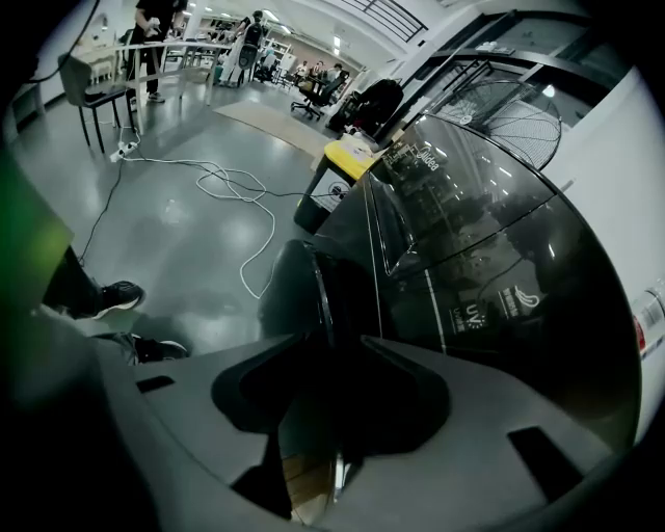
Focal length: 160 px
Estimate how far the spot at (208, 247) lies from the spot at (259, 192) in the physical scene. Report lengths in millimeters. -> 546
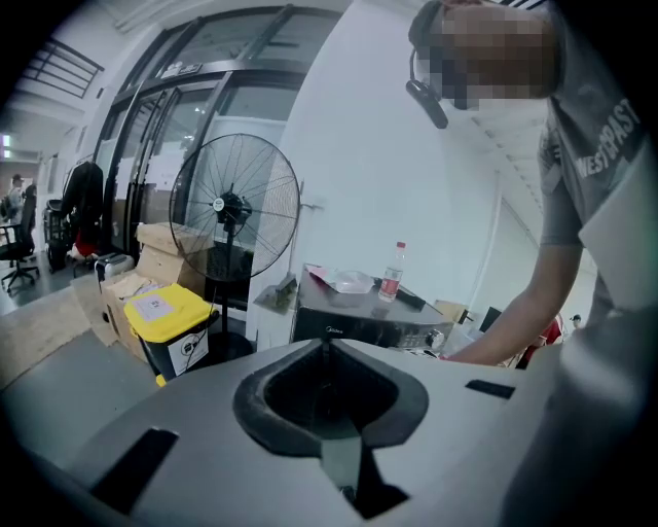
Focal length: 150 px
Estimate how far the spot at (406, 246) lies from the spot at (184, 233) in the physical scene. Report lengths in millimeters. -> 1701
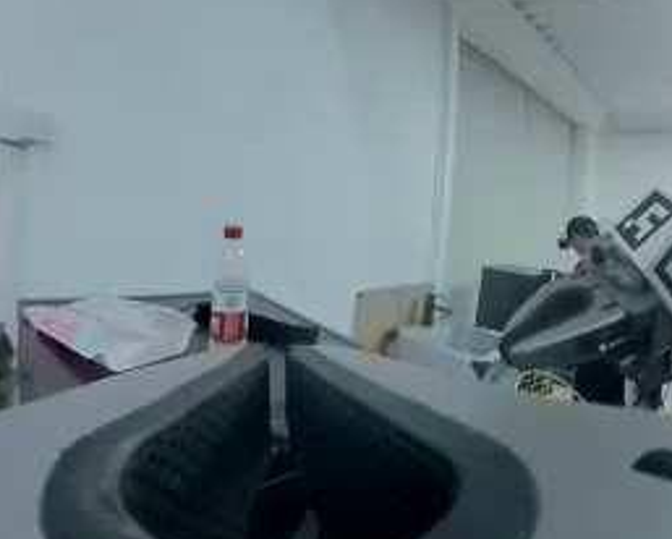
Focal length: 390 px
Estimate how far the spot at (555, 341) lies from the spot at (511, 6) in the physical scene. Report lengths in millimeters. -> 3028
